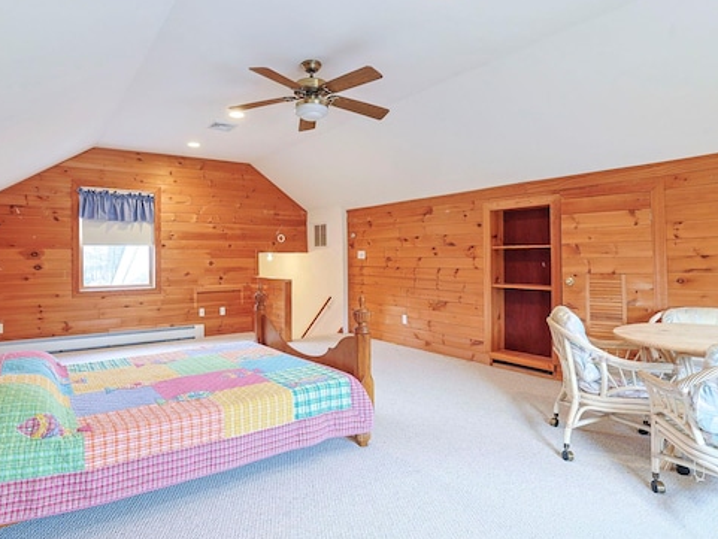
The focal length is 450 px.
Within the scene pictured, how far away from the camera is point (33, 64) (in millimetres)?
2123

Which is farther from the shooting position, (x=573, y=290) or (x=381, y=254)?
(x=381, y=254)

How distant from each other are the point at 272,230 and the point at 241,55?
13.9 feet

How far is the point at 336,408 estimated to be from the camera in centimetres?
285

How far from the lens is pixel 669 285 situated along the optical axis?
404 cm

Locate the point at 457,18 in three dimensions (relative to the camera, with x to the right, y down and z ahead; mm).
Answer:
(613, -1583, 2846)

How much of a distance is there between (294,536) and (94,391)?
155cm

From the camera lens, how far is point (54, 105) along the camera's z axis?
2.94 m

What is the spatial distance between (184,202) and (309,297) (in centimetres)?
256

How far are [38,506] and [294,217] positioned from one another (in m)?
6.05

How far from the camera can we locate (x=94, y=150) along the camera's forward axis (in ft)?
18.7

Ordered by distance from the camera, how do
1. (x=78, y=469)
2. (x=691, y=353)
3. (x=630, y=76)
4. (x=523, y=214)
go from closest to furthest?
(x=78, y=469) → (x=691, y=353) → (x=630, y=76) → (x=523, y=214)

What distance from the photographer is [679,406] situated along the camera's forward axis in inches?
89.4

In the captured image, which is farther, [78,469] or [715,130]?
[715,130]

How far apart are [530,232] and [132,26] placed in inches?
178

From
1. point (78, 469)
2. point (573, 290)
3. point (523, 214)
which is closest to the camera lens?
point (78, 469)

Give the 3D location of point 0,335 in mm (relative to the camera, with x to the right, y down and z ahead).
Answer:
(-4327, 792, 5174)

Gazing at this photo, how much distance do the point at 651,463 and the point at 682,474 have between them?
0.83ft

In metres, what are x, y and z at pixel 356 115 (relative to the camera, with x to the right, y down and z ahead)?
(-0.04, -1.67, 4.86)

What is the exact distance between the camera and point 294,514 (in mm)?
2241

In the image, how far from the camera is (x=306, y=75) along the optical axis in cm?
361

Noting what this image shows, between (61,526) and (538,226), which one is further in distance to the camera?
(538,226)

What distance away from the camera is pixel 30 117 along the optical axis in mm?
2906
